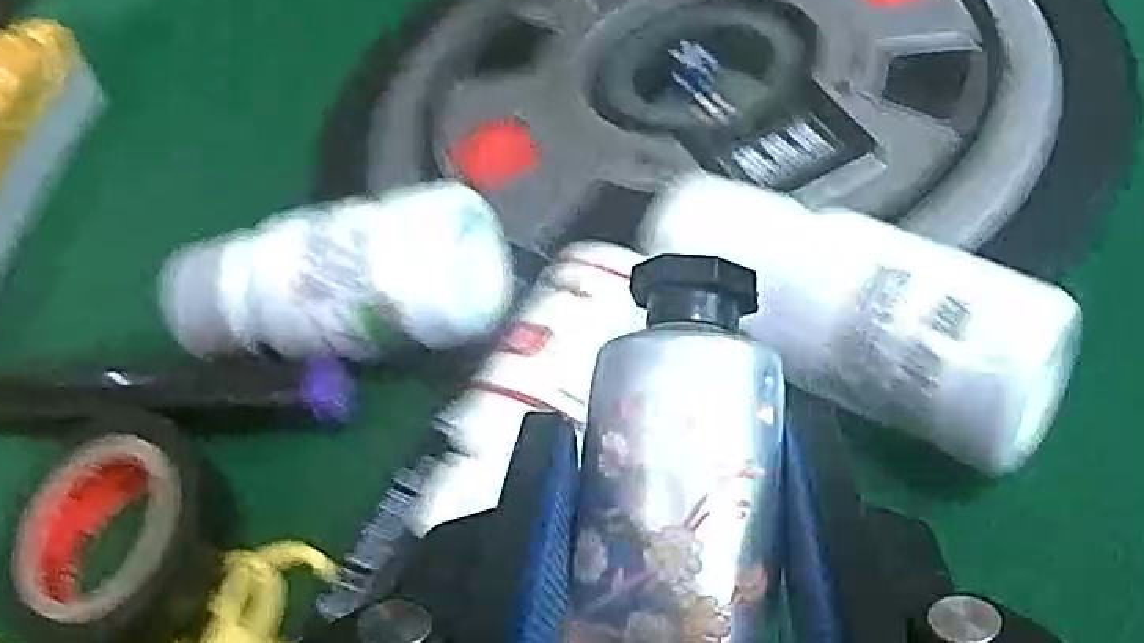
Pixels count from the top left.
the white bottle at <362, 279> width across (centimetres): 3.4
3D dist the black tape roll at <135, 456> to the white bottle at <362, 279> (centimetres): 6.8
